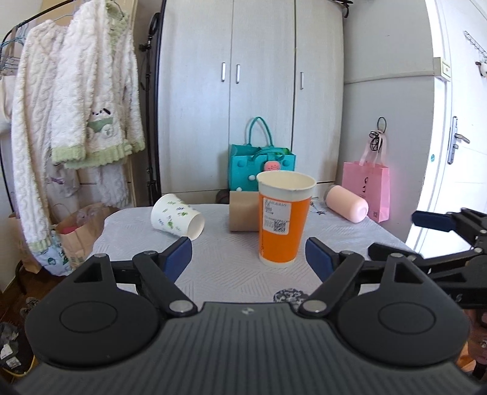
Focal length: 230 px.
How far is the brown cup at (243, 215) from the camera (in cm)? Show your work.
Actual size ≈ 7.6 cm
Edge pixels: (243, 191), (243, 231)
Size in pixels = 231 - 191 = 40 px
Distance from the camera = focal length × actual size / size in pixels = 230 × 7.6 / 40 = 43.7 cm
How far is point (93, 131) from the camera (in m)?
0.625
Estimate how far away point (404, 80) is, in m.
0.768
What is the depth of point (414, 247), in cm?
84.7
